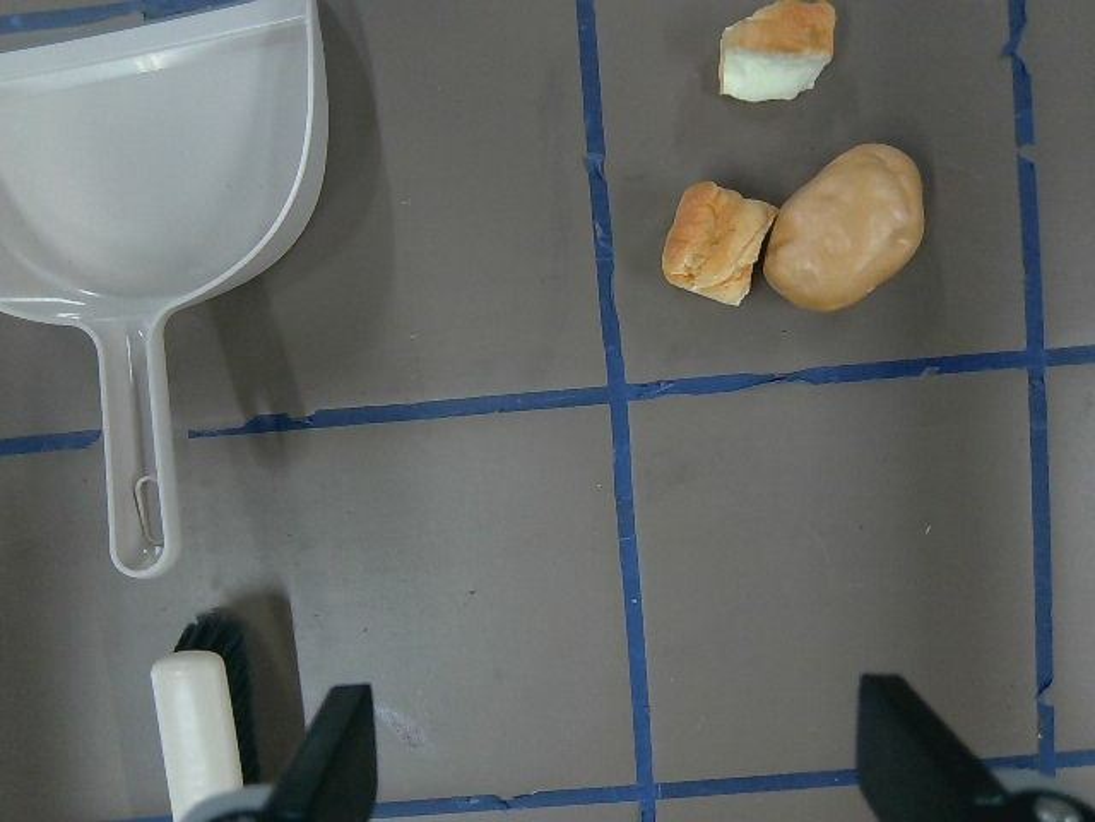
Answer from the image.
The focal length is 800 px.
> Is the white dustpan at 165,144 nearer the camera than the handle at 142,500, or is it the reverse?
The handle
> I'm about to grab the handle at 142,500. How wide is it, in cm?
3.2 cm
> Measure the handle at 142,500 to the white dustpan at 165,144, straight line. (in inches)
8.0 in
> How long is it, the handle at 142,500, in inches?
5.0 in
